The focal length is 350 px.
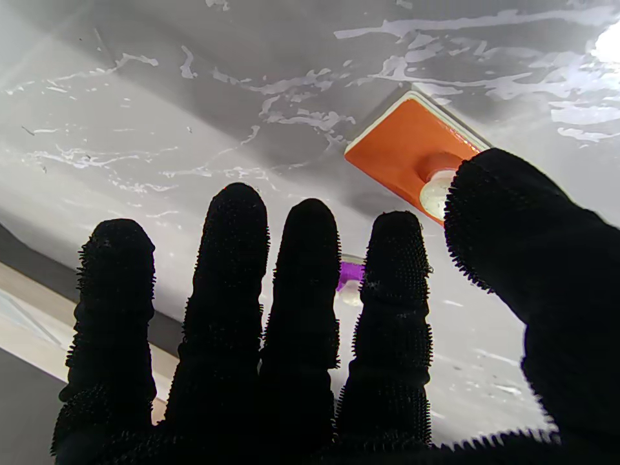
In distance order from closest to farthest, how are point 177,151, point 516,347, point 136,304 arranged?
point 136,304, point 177,151, point 516,347

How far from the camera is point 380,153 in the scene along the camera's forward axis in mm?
108

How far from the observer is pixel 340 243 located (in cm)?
16.4

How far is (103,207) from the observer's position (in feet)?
0.776

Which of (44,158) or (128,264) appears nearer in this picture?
(128,264)

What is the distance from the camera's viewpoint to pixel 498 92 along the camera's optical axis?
0.281 feet

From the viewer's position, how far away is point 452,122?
94 millimetres

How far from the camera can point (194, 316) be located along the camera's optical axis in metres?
0.093

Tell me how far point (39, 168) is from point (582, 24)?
275mm

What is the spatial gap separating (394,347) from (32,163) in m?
0.251

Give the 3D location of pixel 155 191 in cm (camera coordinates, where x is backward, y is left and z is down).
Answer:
(-18.6, 8.5, -2.2)

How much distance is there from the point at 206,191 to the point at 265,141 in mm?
57

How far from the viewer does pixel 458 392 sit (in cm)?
29.7

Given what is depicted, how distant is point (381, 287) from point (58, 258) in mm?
538

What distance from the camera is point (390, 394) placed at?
9.7cm

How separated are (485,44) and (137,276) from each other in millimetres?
104

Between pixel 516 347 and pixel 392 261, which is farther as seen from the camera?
pixel 516 347

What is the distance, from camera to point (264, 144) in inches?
4.97

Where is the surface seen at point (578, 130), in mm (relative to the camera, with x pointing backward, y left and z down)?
(-87, -61, -23)

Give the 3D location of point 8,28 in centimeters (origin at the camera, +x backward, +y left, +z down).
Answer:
(-12.0, 11.2, -7.6)

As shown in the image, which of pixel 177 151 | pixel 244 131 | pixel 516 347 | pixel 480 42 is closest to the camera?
pixel 480 42

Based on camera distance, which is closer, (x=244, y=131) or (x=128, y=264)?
(x=128, y=264)

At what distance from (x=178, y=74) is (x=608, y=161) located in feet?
0.396
